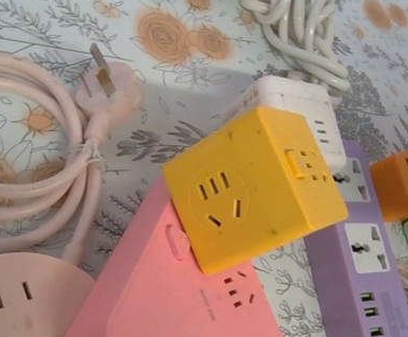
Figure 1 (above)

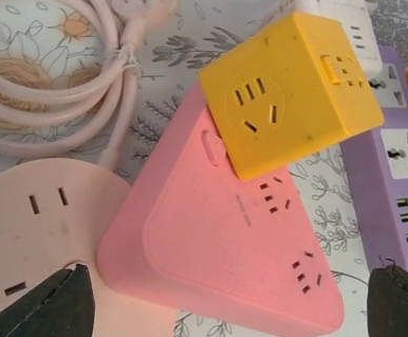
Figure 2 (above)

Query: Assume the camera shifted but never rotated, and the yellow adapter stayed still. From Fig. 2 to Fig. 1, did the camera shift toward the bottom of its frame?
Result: No
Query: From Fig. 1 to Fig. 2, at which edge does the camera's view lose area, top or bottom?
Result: Top
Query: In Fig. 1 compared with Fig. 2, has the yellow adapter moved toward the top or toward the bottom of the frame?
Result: Toward the bottom
